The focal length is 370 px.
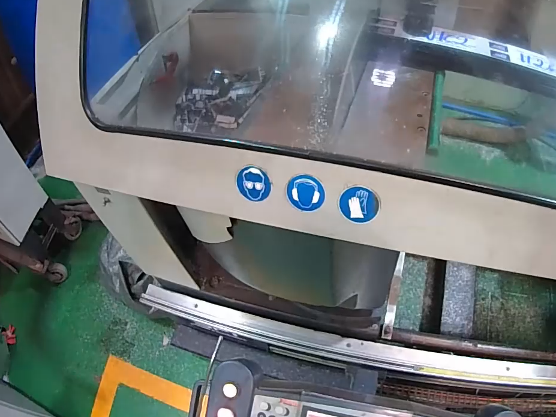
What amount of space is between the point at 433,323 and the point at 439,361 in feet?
1.629

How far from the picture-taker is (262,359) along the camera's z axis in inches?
54.10

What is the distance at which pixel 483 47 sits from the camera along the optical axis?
0.631m

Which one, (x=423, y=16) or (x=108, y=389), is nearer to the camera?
(x=423, y=16)

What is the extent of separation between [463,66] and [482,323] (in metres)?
1.318

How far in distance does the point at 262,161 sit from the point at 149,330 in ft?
5.245

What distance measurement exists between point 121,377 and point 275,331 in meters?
1.051

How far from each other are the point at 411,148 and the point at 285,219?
0.229 meters

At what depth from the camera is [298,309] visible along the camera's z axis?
1.052 metres

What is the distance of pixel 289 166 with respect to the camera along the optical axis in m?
0.433

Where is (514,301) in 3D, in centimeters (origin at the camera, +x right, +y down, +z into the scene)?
(114.3, 46.6, 150.8)

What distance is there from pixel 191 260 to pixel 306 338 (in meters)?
0.457

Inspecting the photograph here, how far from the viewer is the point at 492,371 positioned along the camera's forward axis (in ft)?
3.029

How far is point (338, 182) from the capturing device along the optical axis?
418mm

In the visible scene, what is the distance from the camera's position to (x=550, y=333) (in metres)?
1.298

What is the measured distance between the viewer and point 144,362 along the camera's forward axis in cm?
165.1

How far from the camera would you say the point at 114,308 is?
6.095 ft

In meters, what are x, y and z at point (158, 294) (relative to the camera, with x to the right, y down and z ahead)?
(-0.446, 0.297, 1.267)

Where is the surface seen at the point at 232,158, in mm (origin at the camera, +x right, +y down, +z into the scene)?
(-58, -62, 457)
